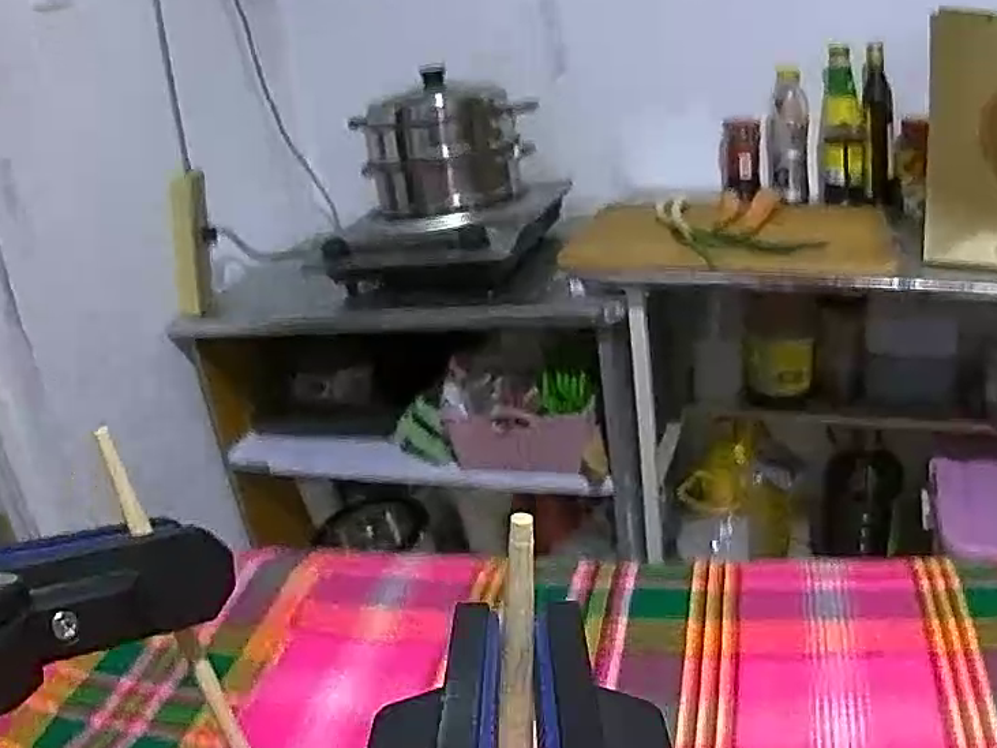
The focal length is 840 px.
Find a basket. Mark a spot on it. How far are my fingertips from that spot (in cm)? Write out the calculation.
Where the fingertips would meet: at (515, 651), depth ≈ 12.9 cm
Basket: at (486, 442), depth ≈ 122.0 cm
Ahead = object depth - fingertip depth = 122.0 - 12.9 = 109.1 cm
Right of the fingertips ≈ -3.3 cm
Down from the fingertips ≈ -0.3 cm
Straight-line distance = √(ahead² + right² + down²) = √(109.1² + (-3.3)² + (-0.3)²) = 109.2 cm
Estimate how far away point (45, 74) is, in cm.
100.3
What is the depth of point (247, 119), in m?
1.397
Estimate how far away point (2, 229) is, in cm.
98.0
